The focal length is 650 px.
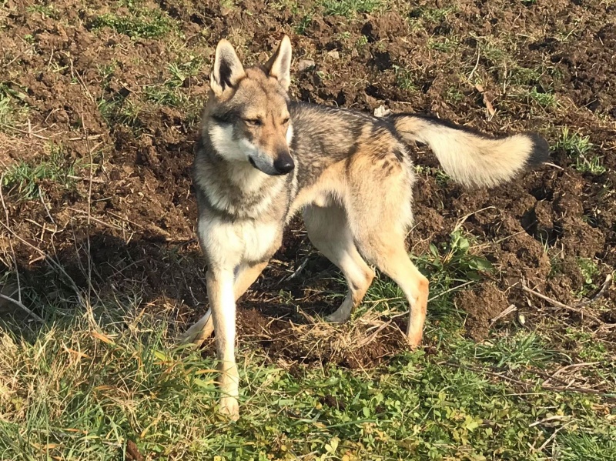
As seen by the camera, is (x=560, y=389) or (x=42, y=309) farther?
(x=42, y=309)

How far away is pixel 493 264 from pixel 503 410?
154cm

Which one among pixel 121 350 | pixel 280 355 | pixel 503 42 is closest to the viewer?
pixel 121 350

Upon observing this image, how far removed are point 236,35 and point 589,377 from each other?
5.50 m

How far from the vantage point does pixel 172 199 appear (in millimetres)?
5766

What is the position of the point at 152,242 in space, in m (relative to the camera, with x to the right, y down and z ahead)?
(-1.27, 0.10, 5.30)

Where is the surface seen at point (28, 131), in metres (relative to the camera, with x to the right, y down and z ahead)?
(-2.65, -0.94, 6.14)

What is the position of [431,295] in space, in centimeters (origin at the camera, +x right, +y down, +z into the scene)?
(94, 49, 490)

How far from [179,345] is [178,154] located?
105 inches

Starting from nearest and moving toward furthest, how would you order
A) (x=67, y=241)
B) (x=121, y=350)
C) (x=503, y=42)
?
(x=121, y=350) < (x=67, y=241) < (x=503, y=42)

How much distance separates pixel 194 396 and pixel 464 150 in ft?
8.33

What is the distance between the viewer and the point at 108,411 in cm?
334

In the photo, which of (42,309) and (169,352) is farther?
(42,309)

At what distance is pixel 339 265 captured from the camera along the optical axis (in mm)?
4992

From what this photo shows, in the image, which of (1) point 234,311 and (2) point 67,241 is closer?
(1) point 234,311

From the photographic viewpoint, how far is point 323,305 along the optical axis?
511cm

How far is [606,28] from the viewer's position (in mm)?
7418

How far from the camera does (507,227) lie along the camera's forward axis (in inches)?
210

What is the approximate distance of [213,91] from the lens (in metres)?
4.01

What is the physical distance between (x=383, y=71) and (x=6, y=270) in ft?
14.0

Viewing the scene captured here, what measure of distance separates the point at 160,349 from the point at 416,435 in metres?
1.54

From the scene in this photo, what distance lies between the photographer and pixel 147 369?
3502mm

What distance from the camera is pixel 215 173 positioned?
13.1 ft
